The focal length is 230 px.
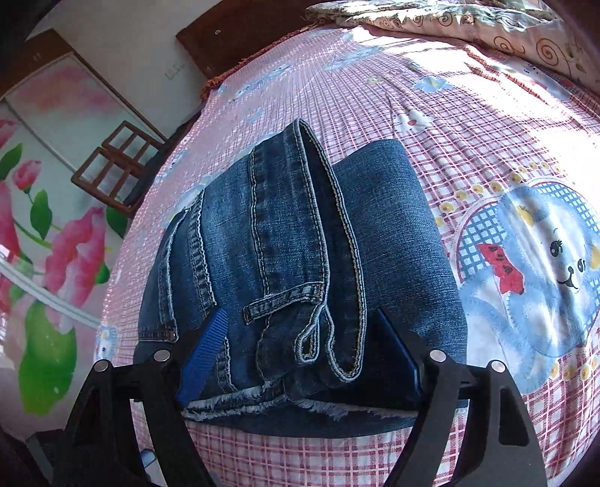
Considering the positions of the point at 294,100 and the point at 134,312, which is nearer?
the point at 134,312

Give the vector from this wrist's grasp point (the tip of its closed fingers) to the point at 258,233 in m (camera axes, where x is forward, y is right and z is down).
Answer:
(0.009, -0.026, -0.047)

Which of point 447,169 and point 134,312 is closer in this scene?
point 447,169

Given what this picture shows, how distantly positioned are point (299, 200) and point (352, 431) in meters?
0.14

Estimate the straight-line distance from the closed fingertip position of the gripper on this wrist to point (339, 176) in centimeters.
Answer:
10.7

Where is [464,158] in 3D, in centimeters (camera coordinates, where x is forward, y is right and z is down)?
(15.5, 14.5, -8.2)

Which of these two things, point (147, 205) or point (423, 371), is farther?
point (147, 205)

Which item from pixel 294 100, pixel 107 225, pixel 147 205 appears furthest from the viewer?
pixel 107 225

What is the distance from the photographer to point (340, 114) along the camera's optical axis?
0.943 ft

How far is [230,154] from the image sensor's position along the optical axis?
39.8 cm

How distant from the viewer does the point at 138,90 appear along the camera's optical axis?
1301 millimetres

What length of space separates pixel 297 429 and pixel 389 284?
0.340 feet

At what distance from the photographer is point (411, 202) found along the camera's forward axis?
5.11 inches

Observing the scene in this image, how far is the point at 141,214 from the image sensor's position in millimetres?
576

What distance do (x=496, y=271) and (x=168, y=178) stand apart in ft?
2.48

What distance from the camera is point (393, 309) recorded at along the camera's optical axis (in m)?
0.11

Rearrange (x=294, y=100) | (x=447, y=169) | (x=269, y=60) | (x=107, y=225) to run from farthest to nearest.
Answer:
(x=107, y=225), (x=269, y=60), (x=294, y=100), (x=447, y=169)

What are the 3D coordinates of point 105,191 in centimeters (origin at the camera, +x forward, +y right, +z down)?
(98.7, -116.3, -35.7)

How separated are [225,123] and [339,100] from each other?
39.7cm

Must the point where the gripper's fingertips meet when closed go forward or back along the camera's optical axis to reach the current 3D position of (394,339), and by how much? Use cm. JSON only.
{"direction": "back", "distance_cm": 4.6}

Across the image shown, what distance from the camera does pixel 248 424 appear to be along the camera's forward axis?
123 mm

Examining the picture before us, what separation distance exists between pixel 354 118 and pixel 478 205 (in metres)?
0.20

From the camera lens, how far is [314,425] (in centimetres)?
10.6

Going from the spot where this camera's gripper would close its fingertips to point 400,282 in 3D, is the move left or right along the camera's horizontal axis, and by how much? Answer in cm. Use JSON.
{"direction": "right", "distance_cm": 5.1}

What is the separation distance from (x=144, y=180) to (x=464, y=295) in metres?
1.38

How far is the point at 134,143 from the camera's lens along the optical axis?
128.2 cm

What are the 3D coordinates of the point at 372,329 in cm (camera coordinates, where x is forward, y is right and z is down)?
(10.2, 3.4, 3.8)
